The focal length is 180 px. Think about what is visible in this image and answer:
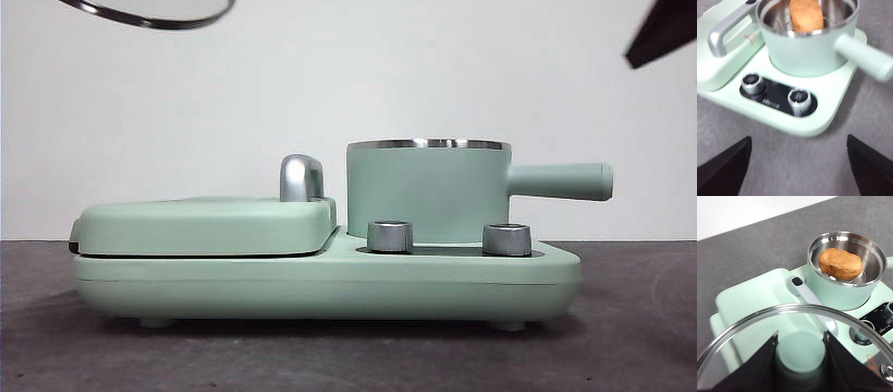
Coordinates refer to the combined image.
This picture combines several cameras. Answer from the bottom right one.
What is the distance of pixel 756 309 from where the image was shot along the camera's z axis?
1.160 ft

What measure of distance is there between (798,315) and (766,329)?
60 mm

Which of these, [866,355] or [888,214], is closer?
[866,355]

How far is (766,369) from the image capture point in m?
0.088

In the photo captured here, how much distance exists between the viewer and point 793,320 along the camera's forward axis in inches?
12.41

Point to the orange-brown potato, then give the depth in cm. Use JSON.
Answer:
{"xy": [840, 263], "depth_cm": 36.7}

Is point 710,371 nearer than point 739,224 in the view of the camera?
Yes

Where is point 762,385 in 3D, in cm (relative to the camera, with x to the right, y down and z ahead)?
(-1.4, 4.1, 8.3)

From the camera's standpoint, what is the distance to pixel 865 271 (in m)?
0.412

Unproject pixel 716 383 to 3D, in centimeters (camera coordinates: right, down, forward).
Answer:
(-11.4, 13.0, 27.5)

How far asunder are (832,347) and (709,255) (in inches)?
22.21

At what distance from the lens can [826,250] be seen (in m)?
0.396

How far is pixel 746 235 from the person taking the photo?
24.87 inches

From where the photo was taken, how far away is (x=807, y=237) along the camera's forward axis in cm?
62.9

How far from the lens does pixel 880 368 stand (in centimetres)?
15.6

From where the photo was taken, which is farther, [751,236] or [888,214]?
[888,214]

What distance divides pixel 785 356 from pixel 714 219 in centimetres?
61.9

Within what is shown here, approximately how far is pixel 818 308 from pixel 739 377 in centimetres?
11.5
